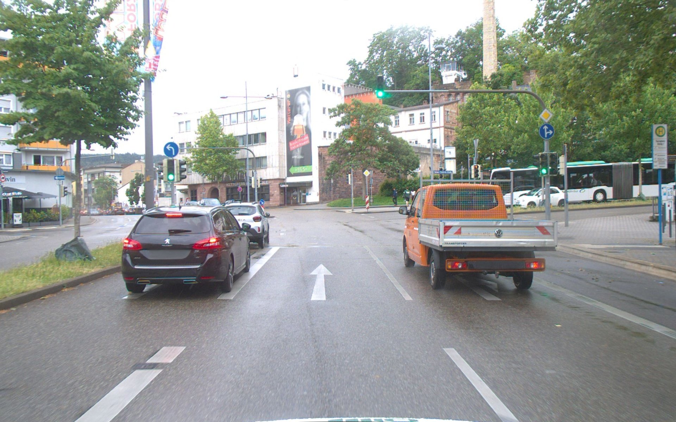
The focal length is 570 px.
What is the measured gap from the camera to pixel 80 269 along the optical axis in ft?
39.4

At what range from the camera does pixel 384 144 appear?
215 ft

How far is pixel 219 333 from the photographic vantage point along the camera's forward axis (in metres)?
6.96

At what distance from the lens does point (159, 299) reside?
29.9 ft

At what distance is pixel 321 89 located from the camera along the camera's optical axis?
77.8 m

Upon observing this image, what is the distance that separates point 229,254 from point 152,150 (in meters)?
10.5

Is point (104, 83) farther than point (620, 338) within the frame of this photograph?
Yes

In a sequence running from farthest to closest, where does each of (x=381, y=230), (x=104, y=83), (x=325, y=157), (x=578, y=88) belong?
(x=325, y=157)
(x=381, y=230)
(x=578, y=88)
(x=104, y=83)

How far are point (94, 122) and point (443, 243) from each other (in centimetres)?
824

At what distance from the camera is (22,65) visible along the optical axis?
12.6 metres

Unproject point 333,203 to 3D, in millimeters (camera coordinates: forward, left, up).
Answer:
(63679, 1110, 390)

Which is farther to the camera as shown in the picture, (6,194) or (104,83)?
(6,194)

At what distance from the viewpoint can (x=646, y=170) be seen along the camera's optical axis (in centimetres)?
4357

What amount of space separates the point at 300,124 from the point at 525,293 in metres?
71.7

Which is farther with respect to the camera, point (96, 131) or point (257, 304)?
point (96, 131)

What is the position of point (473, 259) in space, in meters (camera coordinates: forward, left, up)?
(10.67, -2.43, -0.92)

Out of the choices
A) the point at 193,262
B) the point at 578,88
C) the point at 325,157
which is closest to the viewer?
the point at 193,262

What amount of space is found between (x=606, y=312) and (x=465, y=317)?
2.12 metres

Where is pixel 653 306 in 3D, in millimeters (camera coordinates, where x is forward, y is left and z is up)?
(8901, -4858, -1477)

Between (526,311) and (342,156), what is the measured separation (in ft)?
186

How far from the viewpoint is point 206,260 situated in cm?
899

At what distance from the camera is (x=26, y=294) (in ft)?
29.7

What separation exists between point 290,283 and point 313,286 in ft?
1.55
